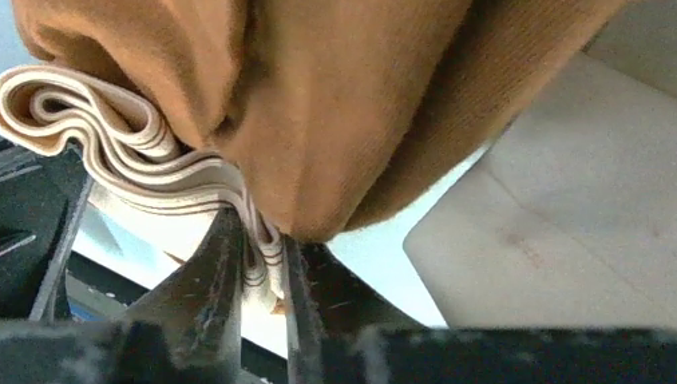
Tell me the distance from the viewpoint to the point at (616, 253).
~8.3 cm
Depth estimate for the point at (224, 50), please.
~9.1 cm
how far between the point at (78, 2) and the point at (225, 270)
~5.9 cm
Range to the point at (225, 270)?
~10.3 cm
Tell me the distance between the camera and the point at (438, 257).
~10.2 cm
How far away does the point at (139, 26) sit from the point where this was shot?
~10.1 cm
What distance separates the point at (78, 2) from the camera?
~10.4 cm
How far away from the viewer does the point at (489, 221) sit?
~9.5 cm
